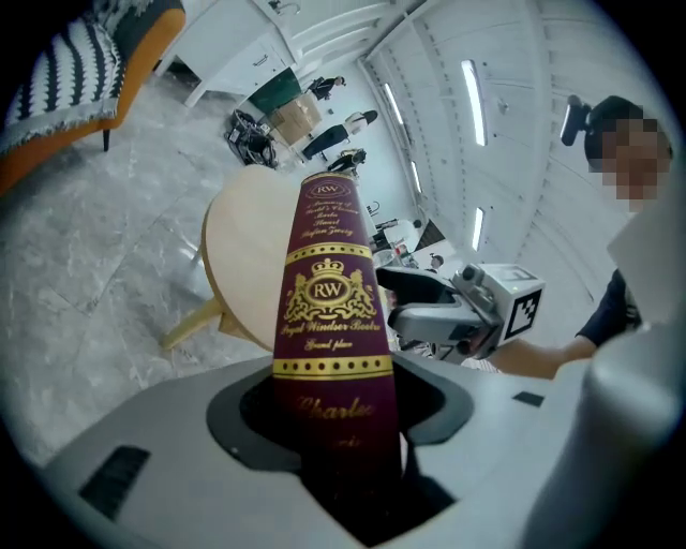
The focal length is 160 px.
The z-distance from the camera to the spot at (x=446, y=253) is 15.3 feet.
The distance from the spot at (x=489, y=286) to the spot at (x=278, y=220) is 1.3 feet.
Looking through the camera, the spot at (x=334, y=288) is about 0.3 feet away.
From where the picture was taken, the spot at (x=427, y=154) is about 12.6 feet away.
